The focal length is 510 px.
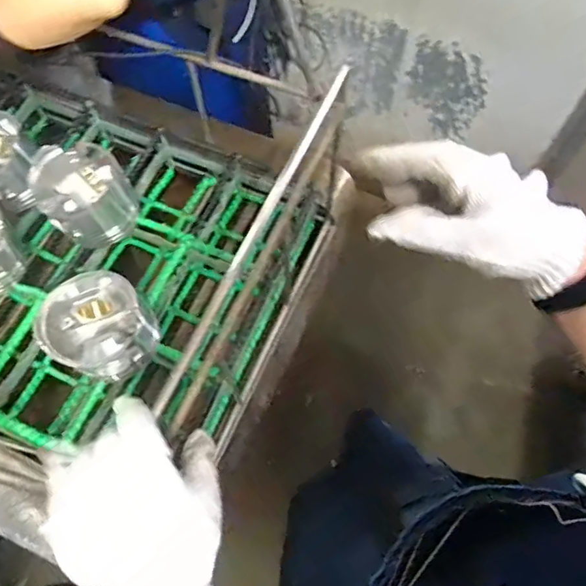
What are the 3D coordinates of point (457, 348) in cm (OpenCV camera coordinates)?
(47.3, 16.0, 147.3)

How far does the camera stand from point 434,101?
1.264 metres

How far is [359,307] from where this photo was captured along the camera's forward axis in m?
1.589

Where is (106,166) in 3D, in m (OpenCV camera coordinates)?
(-0.243, -0.165, 0.662)

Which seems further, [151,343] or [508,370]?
[508,370]

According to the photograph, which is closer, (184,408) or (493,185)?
(493,185)

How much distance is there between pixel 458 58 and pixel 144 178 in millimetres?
760

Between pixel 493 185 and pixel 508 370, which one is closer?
pixel 493 185

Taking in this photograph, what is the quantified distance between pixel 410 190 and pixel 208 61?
36.5 centimetres

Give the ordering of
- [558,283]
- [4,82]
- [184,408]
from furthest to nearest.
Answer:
1. [4,82]
2. [184,408]
3. [558,283]

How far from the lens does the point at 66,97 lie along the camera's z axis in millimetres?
881

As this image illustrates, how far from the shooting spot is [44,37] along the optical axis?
0.570 m

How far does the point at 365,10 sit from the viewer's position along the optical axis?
3.726 ft

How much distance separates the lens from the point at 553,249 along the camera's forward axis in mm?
337

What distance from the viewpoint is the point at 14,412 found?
70.9cm

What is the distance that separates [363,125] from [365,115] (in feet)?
0.106

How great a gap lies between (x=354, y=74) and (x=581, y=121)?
620 mm

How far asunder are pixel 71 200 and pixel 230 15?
37.9 centimetres

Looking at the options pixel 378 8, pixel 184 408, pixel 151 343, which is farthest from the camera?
pixel 378 8

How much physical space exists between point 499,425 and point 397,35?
3.557 ft

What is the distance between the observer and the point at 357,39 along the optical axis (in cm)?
120.8

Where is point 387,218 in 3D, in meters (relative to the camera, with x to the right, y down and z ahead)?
(0.068, -0.054, 0.368)

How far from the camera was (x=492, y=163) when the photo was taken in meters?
0.364
